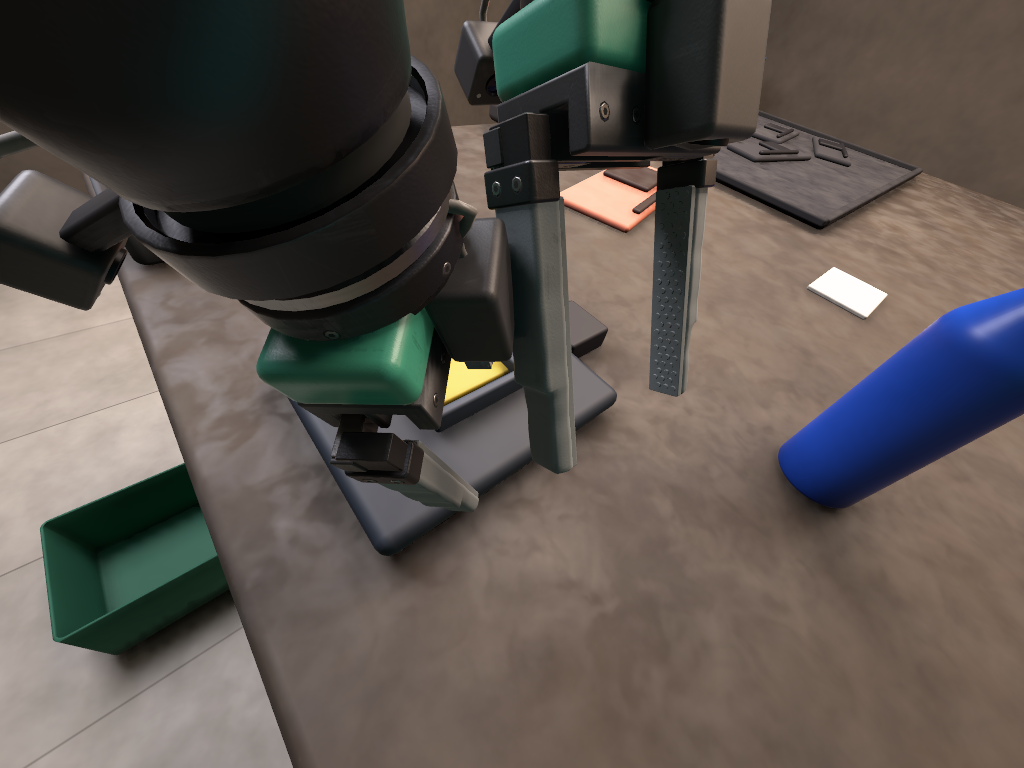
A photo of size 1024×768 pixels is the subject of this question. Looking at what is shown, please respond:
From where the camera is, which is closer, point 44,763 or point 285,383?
point 285,383

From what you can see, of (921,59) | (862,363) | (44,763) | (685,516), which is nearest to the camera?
(685,516)

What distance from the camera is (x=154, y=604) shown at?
0.749 m

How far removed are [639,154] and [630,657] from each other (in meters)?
0.275

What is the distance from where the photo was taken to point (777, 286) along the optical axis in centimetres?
60.3

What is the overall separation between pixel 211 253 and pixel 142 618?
1.074 metres

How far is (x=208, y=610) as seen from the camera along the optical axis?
853mm

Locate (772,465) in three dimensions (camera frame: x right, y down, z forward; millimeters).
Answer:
(246, 77, 363)

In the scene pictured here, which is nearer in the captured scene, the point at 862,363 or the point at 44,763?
the point at 862,363

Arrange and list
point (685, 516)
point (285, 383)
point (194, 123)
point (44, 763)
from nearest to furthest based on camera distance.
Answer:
1. point (194, 123)
2. point (285, 383)
3. point (685, 516)
4. point (44, 763)

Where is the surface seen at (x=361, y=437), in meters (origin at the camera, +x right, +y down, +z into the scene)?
(-0.045, 0.016, 0.116)

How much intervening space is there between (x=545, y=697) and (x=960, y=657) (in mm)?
303

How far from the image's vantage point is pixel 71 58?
0.044 m

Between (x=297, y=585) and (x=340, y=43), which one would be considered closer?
(x=340, y=43)

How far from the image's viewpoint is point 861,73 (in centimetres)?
202.5

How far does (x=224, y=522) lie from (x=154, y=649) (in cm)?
89.2

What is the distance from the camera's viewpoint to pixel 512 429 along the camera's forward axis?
0.307m

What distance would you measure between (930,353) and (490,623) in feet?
1.093

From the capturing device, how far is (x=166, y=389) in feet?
1.048

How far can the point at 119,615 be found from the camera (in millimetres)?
707

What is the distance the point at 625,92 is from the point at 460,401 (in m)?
0.216

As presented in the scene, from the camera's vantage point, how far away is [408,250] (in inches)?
3.31

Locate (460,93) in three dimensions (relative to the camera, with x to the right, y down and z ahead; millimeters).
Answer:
(-280, -1580, 2095)
